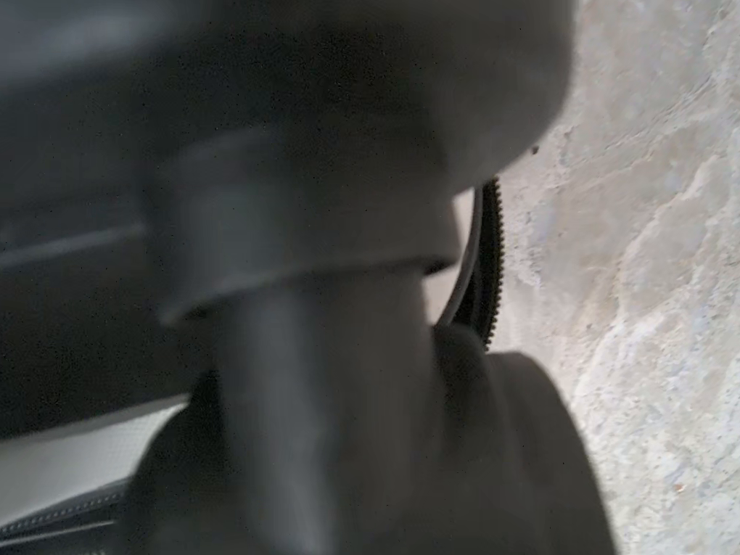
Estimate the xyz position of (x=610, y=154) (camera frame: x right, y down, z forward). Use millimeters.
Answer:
(117, -54, 240)

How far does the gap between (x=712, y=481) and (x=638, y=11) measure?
0.712 ft

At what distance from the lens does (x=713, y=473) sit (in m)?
0.23

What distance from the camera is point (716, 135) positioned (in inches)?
9.50

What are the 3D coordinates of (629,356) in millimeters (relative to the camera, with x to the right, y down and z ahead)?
(126, 37, 230)

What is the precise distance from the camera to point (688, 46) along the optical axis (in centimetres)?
24.6

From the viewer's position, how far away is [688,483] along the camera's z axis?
22.4cm

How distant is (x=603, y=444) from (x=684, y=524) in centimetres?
5.4

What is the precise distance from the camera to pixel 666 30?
247mm

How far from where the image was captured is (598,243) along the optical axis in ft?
0.77

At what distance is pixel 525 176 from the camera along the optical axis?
0.784 feet

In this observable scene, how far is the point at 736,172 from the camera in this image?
0.24 meters

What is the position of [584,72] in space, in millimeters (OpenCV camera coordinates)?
(104, -91, 244)

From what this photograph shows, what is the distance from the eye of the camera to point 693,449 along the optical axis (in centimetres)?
22.6
